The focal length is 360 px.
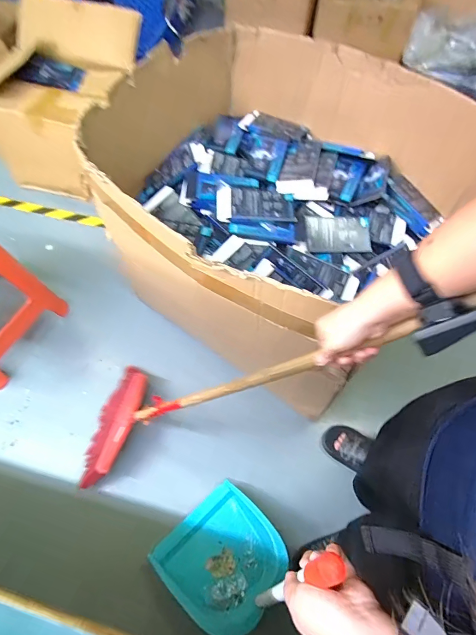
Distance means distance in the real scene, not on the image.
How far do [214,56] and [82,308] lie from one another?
92.1 centimetres

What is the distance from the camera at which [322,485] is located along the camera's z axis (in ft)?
3.523

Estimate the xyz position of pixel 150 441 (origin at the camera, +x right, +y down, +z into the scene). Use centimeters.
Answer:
(-27.1, 38.5, 112.3)

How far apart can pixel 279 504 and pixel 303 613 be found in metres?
0.738

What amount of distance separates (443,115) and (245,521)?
3.826 ft

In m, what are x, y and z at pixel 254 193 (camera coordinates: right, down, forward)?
(0.044, -0.324, 0.947)

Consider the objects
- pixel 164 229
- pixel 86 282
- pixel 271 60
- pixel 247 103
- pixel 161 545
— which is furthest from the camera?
pixel 86 282

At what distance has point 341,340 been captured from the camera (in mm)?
436

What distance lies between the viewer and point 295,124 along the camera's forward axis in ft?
3.813

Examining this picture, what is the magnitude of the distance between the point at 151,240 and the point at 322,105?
731 mm

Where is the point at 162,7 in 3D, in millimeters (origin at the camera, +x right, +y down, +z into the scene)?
(-329, -1343, 1572)

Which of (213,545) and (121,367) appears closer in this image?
(213,545)

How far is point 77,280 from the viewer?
1.395 meters

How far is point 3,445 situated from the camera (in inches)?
43.33

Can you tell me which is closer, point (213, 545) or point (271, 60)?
point (213, 545)

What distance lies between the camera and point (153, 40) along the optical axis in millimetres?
1675

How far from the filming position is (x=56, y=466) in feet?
3.485

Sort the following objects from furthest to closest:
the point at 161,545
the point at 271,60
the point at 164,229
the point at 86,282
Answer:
the point at 86,282 > the point at 271,60 > the point at 161,545 > the point at 164,229

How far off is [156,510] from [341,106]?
128.6 centimetres

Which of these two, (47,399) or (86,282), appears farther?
(86,282)

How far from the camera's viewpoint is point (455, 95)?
87.7 centimetres

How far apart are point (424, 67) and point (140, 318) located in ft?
5.704

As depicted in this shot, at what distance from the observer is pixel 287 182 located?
99.7 cm
